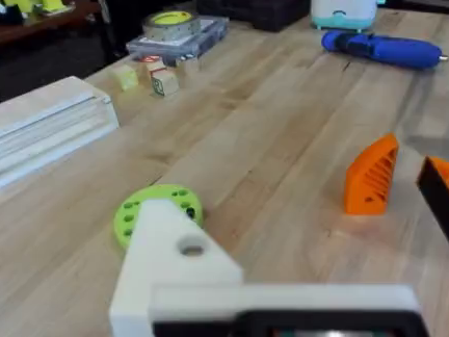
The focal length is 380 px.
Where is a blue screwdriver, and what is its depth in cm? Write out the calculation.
Location: (383, 48)
Edge pixels: (321, 41), (443, 58)
Apparent span = √((443 - 321)² + (58 - 41)²) = 123 px
Actual span ≈ 20.8 cm
Distance = focal length × actual span / apparent span = 380 × 20.8 / 123 = 64.3 cm
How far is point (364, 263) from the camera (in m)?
0.34
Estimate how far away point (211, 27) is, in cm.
77.0
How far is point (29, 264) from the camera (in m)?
0.36
